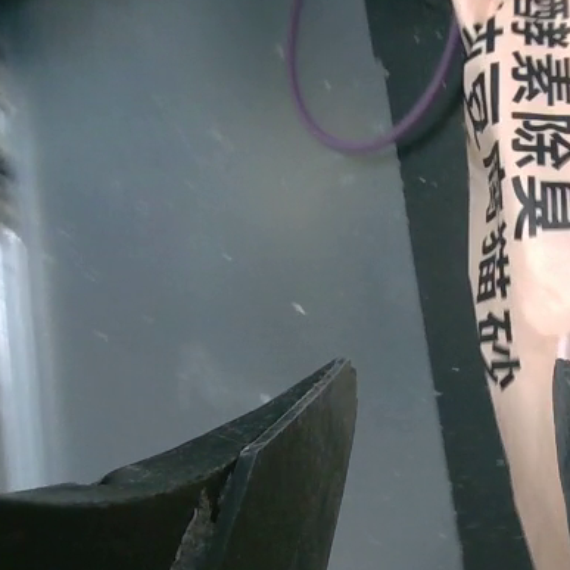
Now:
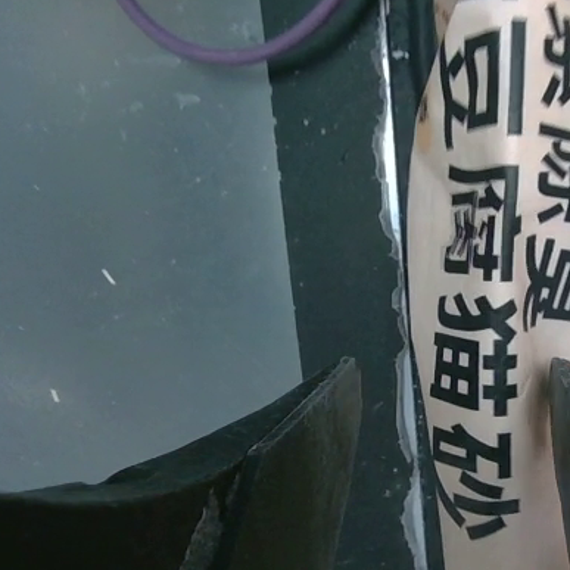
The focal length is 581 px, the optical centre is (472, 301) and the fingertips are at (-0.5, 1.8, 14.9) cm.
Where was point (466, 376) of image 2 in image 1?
[491, 277]
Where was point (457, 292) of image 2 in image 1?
[491, 231]
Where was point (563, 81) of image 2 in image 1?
[528, 88]
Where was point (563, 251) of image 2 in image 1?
[542, 182]
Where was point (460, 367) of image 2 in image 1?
[489, 274]
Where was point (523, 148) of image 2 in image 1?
[500, 128]
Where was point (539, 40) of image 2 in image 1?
[508, 69]
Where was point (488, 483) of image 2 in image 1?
[509, 343]
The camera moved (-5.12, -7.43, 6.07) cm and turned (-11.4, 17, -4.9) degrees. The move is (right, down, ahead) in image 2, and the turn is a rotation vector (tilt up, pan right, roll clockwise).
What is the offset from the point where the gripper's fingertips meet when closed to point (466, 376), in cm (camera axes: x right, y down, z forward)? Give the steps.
Match in image 1: (491, 277)
Lens distortion: small
Corrected for the turn = (491, 277) rotated by (11.4, -17, 4.9) degrees = (320, 149)
Shift in y = 149 − 376 = -227 px
Pixels from centre = 149 − 301 = -152 px
Depth = (focal length × move down − pixels from centre × move ahead) / shift = (581 × (-7.43) − (-152) × 6.07) / (-227) = (-4316.83 − (-922.64)) / (-227) = -3394.19 / (-227) = 15.0 cm
Right of the camera = (x − centre x) × depth / focal length = (466 − 472) × 15.0 / 581 = -0.2 cm
Down from the camera = (y − centre y) × depth / focal length = (376 − 301) × 15.0 / 581 = 1.9 cm
From the fingertips = (right, down, depth) − fingertips = (-0.2, 1.9, 15.0) − (-0.5, 1.8, 14.9) = (0.3, 0.1, 0.1) cm
Would the fingertips close on that exact spot? yes
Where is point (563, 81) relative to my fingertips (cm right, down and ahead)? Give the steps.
Match in image 1: (528, 88)
Lens distortion: small
Corrected for the turn = (528, 88) rotated by (11.4, -17, 4.9) degrees = (376, -61)
Shift in x = 376 − 563 = -187 px
Pixels from centre = 376 − 472 = -96 px
Depth = (focal length × move right − pixels from centre × move ahead) / shift = (581 × (-5.12) − (-96) × 6.07) / (-187) = (-2974.72 − (-582.72)) / (-187) = -2392 / (-187) = 12.8 cm
Right of the camera = (x − centre x) × depth / focal length = (563 − 472) × 12.8 / 581 = 2.0 cm
Down from the camera = (y − centre y) × depth / focal length = (81 − 301) × 12.8 / 581 = -4.8 cm
From the fingertips = (right, down, depth) − fingertips = (2.0, -4.8, 12.8) − (-0.5, 1.8, 14.9) = (2.5, -6.6, -2.1) cm
Would the fingertips close on that exact spot? no
